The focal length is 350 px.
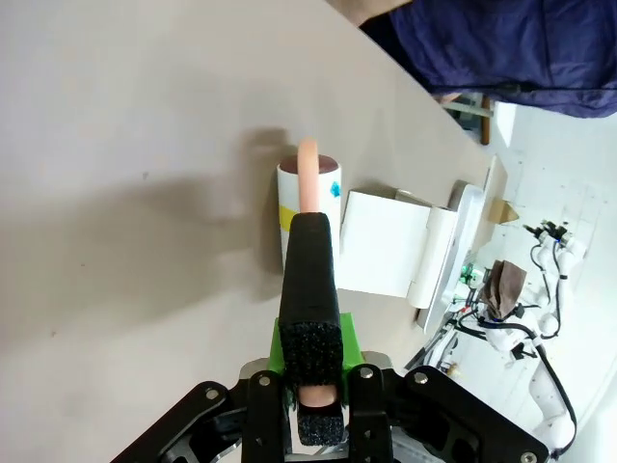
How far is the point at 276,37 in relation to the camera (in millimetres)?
195

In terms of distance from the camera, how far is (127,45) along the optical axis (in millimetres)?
126

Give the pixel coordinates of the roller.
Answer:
(291, 207)

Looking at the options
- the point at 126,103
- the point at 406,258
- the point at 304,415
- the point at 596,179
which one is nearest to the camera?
the point at 304,415

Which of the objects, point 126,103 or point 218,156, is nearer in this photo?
point 126,103

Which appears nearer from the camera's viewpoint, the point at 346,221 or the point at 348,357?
the point at 348,357

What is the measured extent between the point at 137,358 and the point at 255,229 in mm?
120

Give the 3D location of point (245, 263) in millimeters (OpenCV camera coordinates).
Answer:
(-50, 10, 248)

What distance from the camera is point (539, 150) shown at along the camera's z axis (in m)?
3.23

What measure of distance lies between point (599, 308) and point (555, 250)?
208.8cm

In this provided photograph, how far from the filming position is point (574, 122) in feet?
9.56

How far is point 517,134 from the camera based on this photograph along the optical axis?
3365 mm

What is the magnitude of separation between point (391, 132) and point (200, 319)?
0.28m

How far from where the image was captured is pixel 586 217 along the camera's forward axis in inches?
117.30

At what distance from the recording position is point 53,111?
0.364 ft

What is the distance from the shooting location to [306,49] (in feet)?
0.72

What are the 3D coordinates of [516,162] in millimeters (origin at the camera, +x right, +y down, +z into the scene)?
(2281, -988, 3421)

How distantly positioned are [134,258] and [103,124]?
0.241 ft
